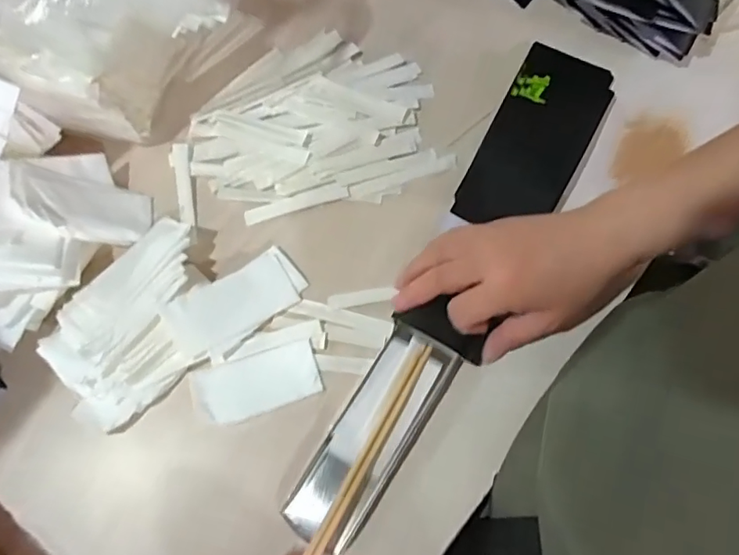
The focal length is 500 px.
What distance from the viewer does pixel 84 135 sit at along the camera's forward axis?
0.438 meters

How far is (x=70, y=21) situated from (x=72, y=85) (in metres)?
0.051

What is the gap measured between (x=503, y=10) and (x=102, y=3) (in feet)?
1.150

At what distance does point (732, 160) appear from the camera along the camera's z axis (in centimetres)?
32.2

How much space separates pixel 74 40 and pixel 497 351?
0.396 m

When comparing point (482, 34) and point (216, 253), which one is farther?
point (482, 34)

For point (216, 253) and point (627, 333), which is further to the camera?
point (216, 253)

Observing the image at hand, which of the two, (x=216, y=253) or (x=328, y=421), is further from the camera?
(x=216, y=253)

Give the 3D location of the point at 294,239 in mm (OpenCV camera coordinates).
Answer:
(-64, -33, 429)

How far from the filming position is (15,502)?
365 mm

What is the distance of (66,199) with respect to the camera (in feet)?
1.271

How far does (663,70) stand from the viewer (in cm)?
46.7

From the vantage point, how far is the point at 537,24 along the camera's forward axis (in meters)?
0.480

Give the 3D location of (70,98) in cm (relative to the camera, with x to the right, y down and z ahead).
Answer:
(-22.5, -13.5, 37.8)

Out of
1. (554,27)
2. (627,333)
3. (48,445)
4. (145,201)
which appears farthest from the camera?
(554,27)

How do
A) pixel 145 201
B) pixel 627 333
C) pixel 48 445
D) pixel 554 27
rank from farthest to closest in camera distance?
pixel 554 27, pixel 145 201, pixel 48 445, pixel 627 333

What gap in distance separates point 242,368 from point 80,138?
0.249 metres

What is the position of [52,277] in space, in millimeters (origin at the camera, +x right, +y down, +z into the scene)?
(-239, 0, 374)

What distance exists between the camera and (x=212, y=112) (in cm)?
45.6

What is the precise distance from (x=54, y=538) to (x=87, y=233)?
228mm

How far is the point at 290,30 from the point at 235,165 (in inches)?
6.11

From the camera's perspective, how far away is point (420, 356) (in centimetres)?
39.1

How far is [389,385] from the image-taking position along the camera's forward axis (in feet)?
1.237
